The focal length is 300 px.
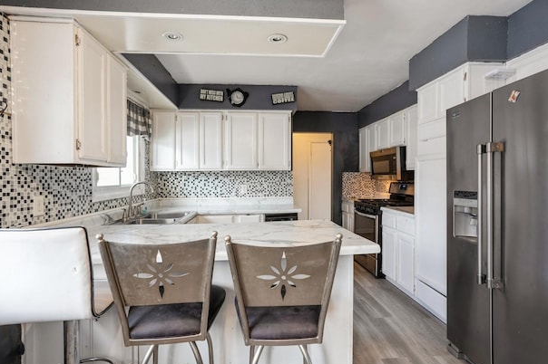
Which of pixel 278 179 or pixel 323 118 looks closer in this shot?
pixel 278 179

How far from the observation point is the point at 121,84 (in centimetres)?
221

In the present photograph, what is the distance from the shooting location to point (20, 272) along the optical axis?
3.50ft

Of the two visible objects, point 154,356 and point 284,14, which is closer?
point 154,356

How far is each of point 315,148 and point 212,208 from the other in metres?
2.56

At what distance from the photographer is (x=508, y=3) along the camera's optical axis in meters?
2.15

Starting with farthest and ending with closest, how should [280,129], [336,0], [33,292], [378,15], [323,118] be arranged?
1. [323,118]
2. [280,129]
3. [378,15]
4. [336,0]
5. [33,292]

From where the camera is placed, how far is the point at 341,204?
17.3 feet

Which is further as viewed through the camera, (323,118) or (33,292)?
(323,118)

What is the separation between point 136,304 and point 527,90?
205 centimetres

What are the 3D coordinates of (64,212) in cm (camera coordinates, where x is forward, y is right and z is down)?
(203, -143, 21)

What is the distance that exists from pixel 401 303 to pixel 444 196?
123 cm

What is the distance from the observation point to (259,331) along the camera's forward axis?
1.21m

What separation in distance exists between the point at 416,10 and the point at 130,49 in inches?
81.2

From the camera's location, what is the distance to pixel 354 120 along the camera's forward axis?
5354 mm

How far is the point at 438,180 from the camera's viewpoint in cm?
265

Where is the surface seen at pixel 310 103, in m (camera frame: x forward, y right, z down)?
(4.78, 0.59, -1.26)

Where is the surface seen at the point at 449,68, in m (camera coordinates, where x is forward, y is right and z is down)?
(2.50, 1.48, -0.96)

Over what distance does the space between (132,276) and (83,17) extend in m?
1.48

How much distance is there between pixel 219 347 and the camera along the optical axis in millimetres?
1660

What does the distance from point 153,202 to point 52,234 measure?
3028 mm

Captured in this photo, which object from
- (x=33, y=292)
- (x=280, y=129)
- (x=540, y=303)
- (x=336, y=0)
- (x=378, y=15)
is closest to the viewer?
(x=33, y=292)

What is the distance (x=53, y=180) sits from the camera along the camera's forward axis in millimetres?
1920
